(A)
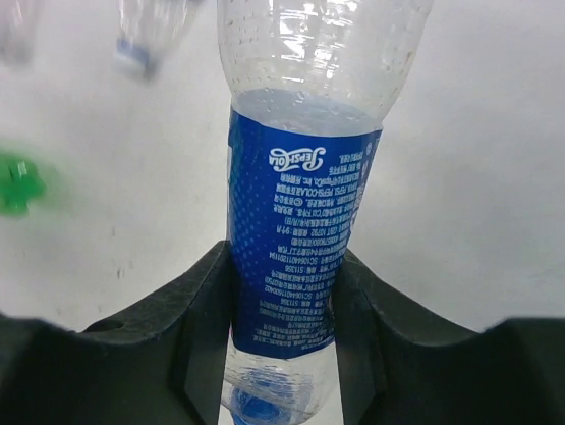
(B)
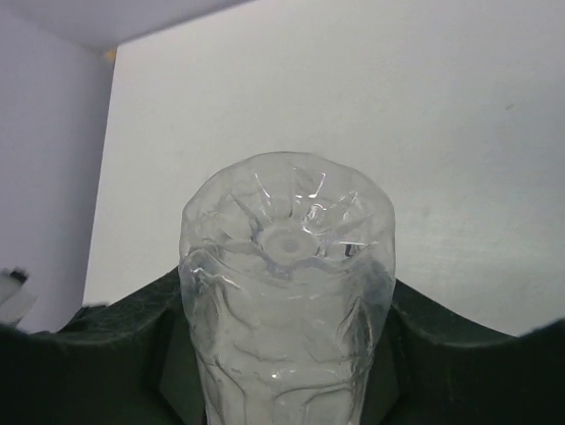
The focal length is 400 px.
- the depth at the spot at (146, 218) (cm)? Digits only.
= 69.0
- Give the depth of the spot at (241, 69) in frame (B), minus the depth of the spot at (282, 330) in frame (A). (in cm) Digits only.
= 48.5
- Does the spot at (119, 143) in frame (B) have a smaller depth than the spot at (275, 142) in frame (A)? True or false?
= False
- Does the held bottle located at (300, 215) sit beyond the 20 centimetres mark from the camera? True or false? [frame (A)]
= False
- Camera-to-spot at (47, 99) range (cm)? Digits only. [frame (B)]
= 75.0
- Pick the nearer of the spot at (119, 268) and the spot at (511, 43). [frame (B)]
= spot at (511, 43)
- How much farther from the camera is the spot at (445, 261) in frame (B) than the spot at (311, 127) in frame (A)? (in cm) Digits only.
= 31.5
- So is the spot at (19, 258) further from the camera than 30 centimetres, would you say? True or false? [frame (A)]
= True
